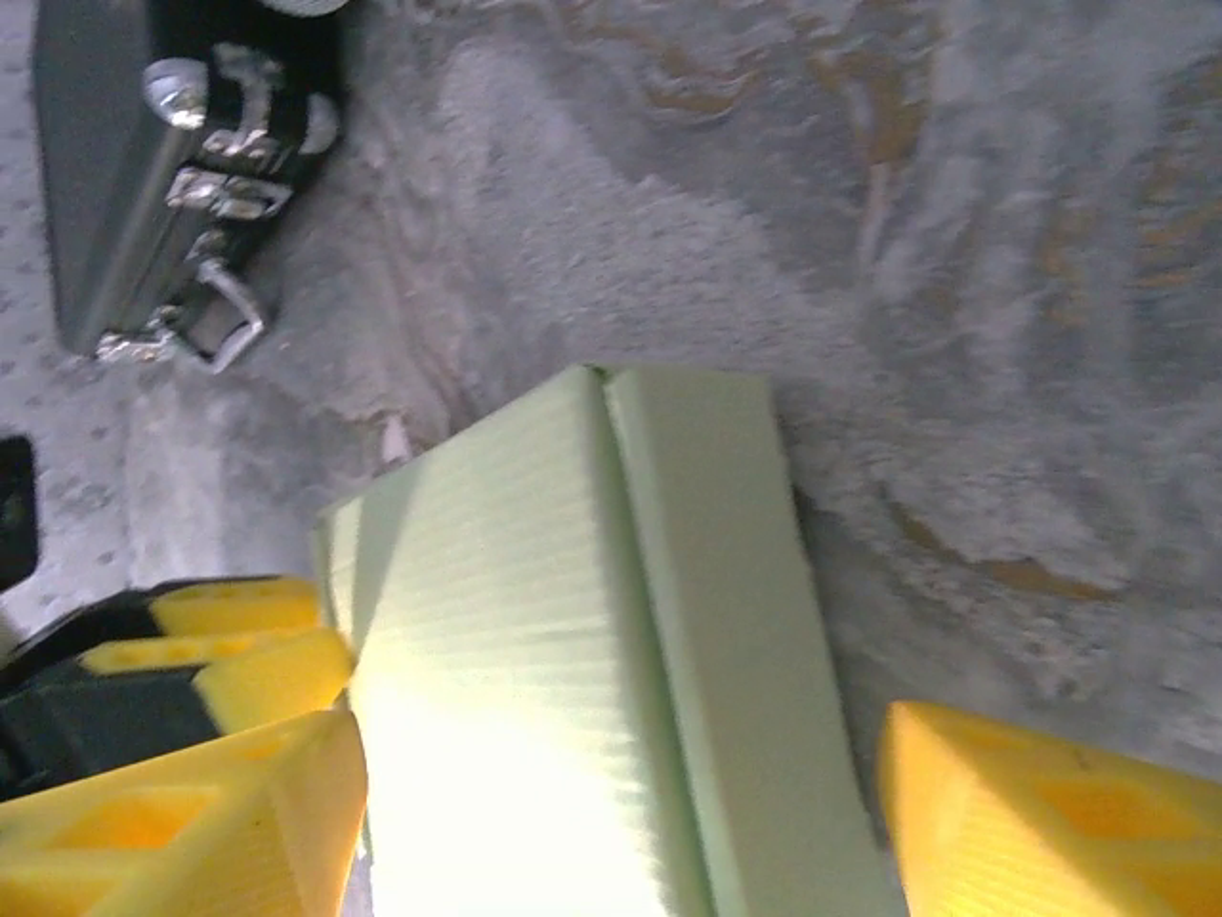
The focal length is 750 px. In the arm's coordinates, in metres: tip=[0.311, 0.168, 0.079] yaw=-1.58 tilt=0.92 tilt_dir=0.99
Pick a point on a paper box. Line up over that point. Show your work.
Paper box: pixel (554, 650)
Where the gripper would land: (823, 670)
Gap right in the picture ≈ -0.033 m
Gap up in the picture ≈ 0.004 m
Picture right, in the arm's axes = (cos(yaw), sin(yaw)) = (cos(-1.58), sin(-1.58)) = (-0.009, -1.000)
Picture up, in the arm's axes = (-sin(yaw), cos(yaw)) = (1.000, -0.009)
Move = gap right · picture right + gap up · picture up = -0.033 · (-0.009, -1.000) + 0.004 · (1.000, -0.009) = (0.004, 0.033) m
New position = tip + move = (0.311, 0.168) + (0.004, 0.033) = (0.315, 0.201) m
Length of the move = √(0.004² + 0.033²) = 0.033 m
Already lined up (within 0.02 m)? 0.033 ≥ 0.02, so no
